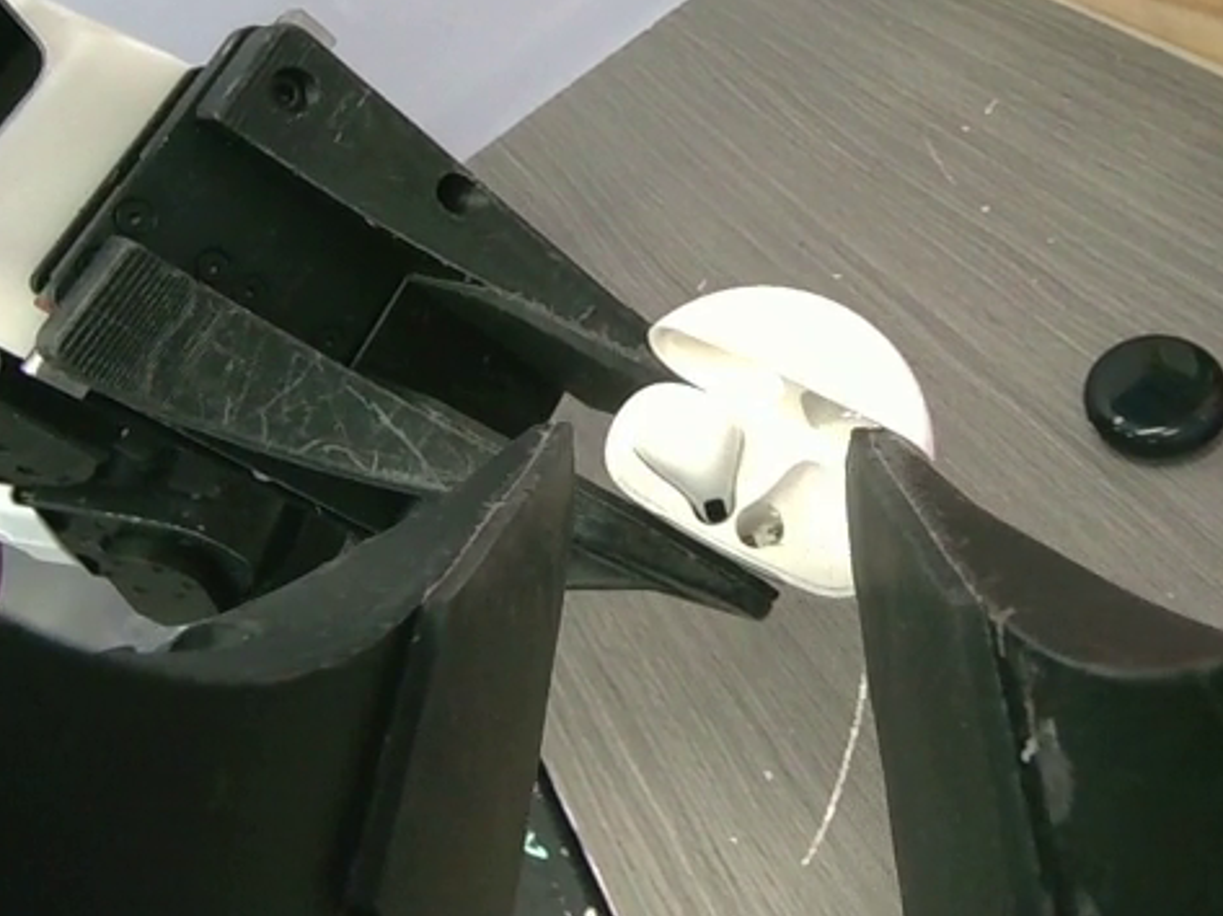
Pushing the charging case at [802, 373] leftward: does that bring it nearer the image centre?
Answer: yes
Using clock directions with 12 straight ahead, is the charging case at [802, 373] nearer 3 o'clock or 9 o'clock for someone in front of the camera facing it?
Answer: 9 o'clock
